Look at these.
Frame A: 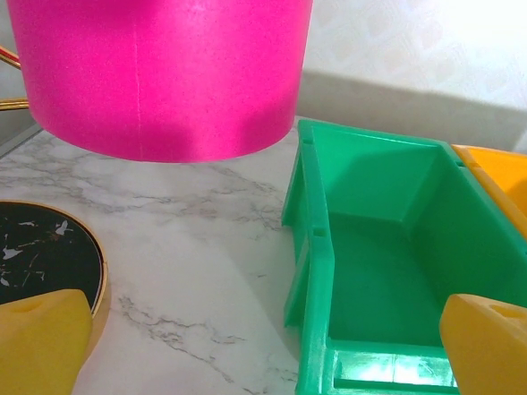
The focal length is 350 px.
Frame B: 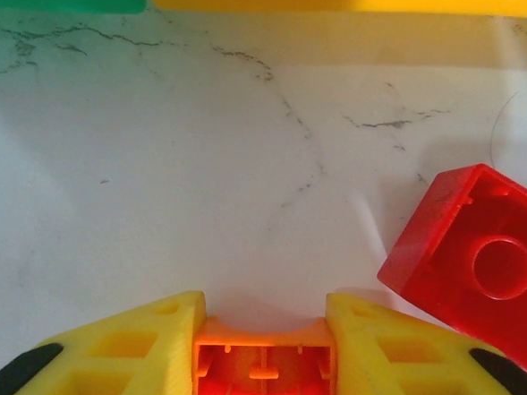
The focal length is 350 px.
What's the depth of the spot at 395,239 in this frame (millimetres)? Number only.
94
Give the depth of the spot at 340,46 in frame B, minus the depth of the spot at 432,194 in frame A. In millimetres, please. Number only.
-174
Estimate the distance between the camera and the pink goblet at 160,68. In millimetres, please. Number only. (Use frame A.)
77
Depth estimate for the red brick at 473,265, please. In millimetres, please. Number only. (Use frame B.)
72
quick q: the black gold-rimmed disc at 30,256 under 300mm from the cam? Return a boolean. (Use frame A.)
true
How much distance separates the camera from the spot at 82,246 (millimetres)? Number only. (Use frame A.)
215
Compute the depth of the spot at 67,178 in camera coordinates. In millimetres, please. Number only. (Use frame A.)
295
